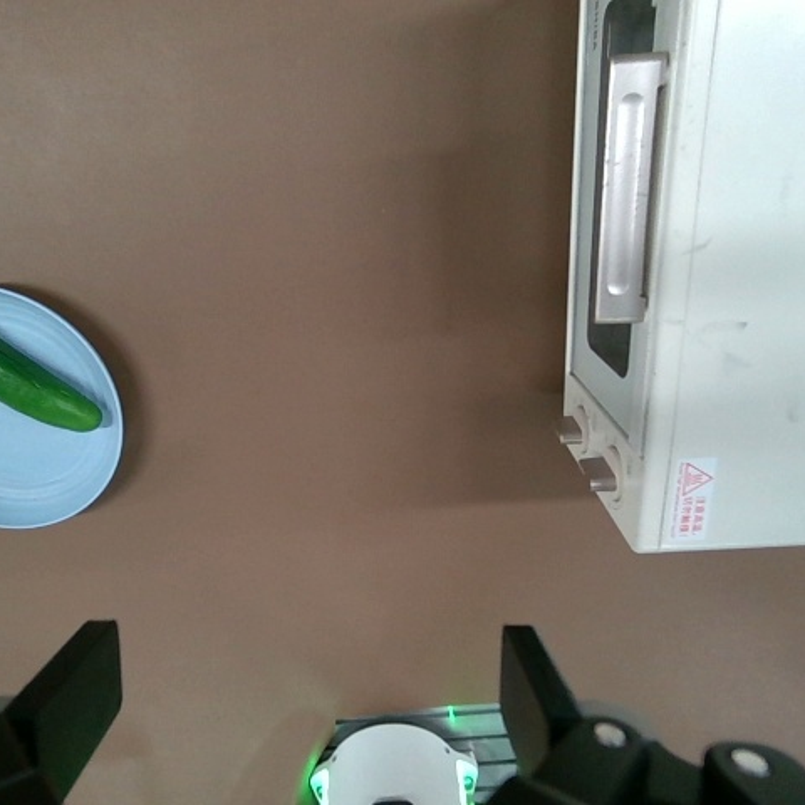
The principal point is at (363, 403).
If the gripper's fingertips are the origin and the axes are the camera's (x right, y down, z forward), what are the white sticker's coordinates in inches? (7.9, -0.5, 8.5)
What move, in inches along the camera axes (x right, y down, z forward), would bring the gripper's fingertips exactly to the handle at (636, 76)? (5.6, -8.3, 6.1)
